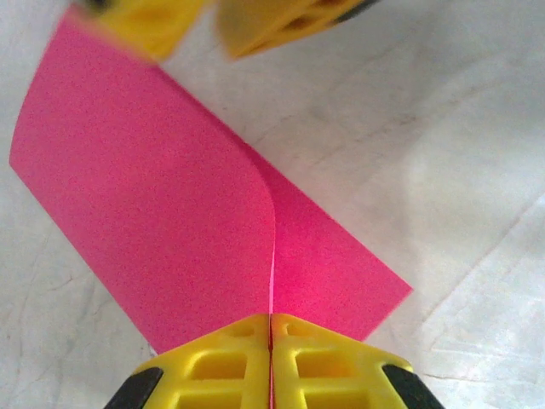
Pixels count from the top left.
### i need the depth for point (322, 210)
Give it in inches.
5.3in

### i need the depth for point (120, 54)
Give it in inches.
6.8in

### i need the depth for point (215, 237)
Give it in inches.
5.7in

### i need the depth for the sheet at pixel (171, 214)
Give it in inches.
6.0in

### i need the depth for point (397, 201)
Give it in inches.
5.0in

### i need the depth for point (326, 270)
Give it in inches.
5.2in

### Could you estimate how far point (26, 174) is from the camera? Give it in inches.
7.2in

